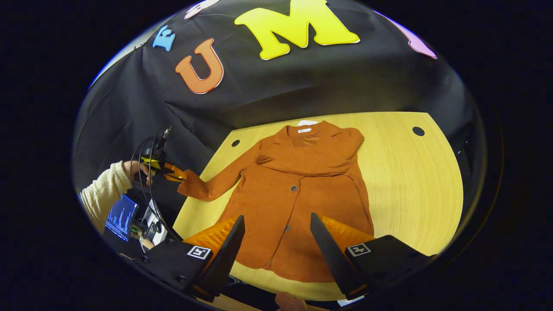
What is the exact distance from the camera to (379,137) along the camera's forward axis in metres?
0.375

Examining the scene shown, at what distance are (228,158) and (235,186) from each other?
0.749 ft

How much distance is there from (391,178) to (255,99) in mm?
607

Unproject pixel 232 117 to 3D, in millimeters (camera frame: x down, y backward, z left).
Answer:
(-265, -714, 251)

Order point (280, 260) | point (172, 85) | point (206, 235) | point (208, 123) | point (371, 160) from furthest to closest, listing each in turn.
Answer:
point (208, 123), point (172, 85), point (371, 160), point (280, 260), point (206, 235)

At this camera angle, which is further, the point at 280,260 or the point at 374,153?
the point at 374,153

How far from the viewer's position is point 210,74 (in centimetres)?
46.6

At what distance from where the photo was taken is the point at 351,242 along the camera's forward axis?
0.250 feet

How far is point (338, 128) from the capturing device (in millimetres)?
461

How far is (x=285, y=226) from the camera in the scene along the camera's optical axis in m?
0.299

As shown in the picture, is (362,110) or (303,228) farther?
(362,110)

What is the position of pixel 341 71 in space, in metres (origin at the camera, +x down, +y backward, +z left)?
(-0.341, -0.348, -0.222)

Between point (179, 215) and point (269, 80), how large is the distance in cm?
80.4

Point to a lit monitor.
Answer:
(121, 216)

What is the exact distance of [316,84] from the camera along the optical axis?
431mm

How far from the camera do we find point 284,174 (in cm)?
41.8

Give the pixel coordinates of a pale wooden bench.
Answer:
[410, 181]

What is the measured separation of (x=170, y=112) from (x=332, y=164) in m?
1.026

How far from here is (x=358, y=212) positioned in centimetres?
25.3
